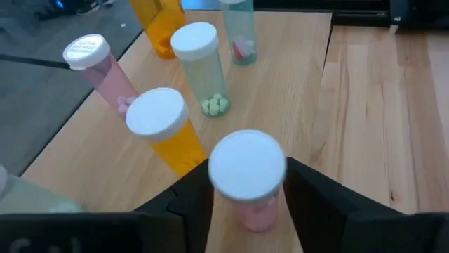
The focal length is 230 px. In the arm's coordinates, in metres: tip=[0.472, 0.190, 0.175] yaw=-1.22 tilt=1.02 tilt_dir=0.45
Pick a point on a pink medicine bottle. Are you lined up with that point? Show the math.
Pink medicine bottle: at (249, 176)
Spot straight below the gripper: (247, 168)
Offset right in the image: about 0.002 m
Offset up in the image: about -0.016 m
Image right, in the arm's axes = (cos(yaw), sin(yaw)) = (cos(-1.22), sin(-1.22)) = (0.344, -0.939)
Image up, in the arm's axes = (-sin(yaw), cos(yaw)) = (0.939, 0.344)
Move = offset right * image right + offset up * image up = 0.002 * (0.344, -0.939) + (-0.016) * (0.939, 0.344) = (-0.014, -0.007) m
New position = tip + move = (0.472, 0.190) + (-0.014, -0.007) = (0.458, 0.183) m
Length of the move = sqrt((-0.014)^2 + (-0.007)^2) = 0.016 m
Lined up (within 0.02 m)? 0.016 < 0.02, so yes
